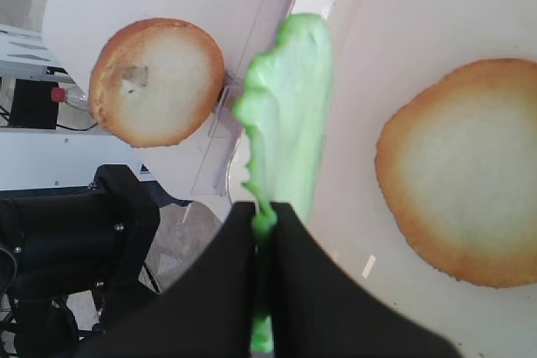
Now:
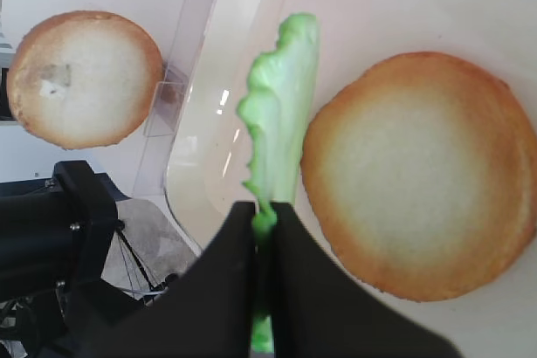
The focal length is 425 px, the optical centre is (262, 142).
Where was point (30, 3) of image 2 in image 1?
[76, 13]
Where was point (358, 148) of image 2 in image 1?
[437, 145]
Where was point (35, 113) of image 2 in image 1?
[113, 110]
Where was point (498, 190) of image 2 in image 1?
out of view
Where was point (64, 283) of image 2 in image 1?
[102, 283]
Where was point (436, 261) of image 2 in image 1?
[517, 249]
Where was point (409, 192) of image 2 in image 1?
[491, 185]
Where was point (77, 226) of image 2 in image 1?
[121, 227]
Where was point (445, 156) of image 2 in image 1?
[528, 152]
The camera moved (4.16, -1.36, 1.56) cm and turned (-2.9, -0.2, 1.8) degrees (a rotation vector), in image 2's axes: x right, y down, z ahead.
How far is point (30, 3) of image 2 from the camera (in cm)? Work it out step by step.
In image 1: (76, 13)
Lens distortion: small
With the camera's turn undone = (76, 13) rotated by (2.9, 0.2, -1.8) degrees = (70, -5)
Parallax in x = 70 - 30 = 40 px
Pixels from centre = 70 - 262 = -192 px
Depth = (focal length · move right - pixels from centre · move ahead) / parallax = (425 · 4.16 - (-192) · 1.56) / 40 = (1768 - (-299.52)) / 40 = 2067.52 / 40 = 51.7 cm
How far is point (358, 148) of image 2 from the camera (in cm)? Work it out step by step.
In image 1: (437, 145)
Lens distortion: small
With the camera's turn undone = (437, 145) rotated by (2.9, 0.2, -1.8) degrees = (439, 118)
Parallax in x = 439 - 358 = 81 px
Pixels from centre = 439 - 262 = 177 px
Depth = (focal length · move right - pixels from centre · move ahead) / parallax = (425 · 4.16 - 177 · 1.56) / 81 = (1768 - 276.12) / 81 = 1491.88 / 81 = 18.4 cm
